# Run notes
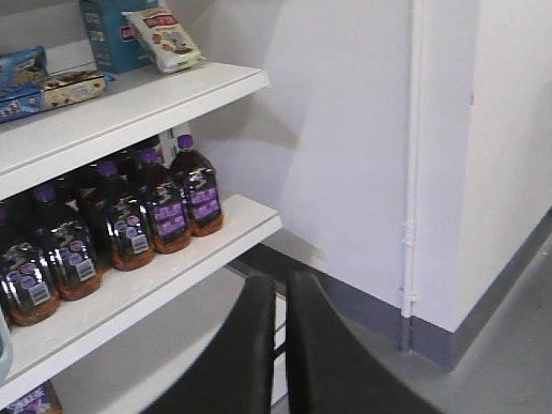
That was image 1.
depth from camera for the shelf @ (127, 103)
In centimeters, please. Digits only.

88.6

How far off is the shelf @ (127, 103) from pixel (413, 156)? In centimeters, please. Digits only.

50.9

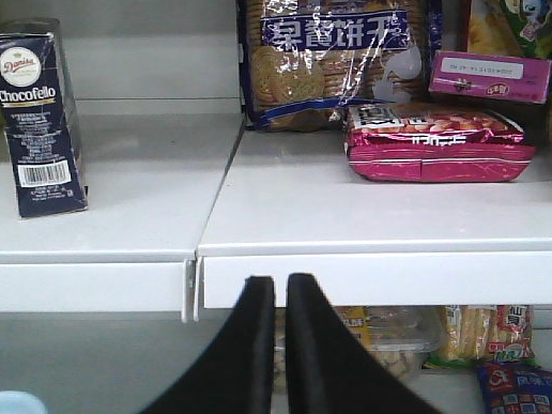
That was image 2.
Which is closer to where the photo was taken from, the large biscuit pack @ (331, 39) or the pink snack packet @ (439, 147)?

pink snack packet

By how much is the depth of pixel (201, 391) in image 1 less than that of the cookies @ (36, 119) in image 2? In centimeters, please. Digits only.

25.9

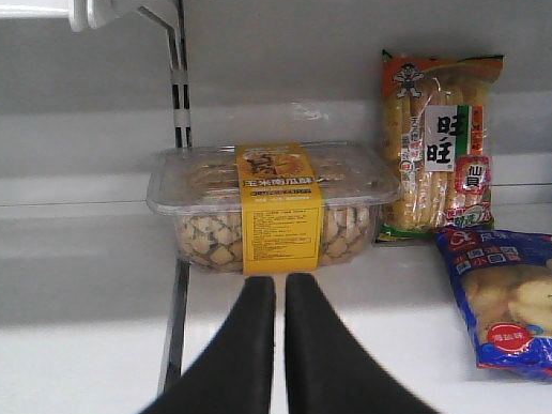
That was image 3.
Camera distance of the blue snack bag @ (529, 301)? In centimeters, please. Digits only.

42.0

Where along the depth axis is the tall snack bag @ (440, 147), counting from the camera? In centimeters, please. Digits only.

55.5

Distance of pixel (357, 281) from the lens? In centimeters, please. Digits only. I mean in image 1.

131.4

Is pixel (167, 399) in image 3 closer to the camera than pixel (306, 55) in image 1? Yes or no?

Yes.

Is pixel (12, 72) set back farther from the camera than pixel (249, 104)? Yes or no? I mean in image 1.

No.

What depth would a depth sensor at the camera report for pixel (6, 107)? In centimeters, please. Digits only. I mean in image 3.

57.6

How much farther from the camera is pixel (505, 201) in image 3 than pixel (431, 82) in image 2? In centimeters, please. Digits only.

23.4

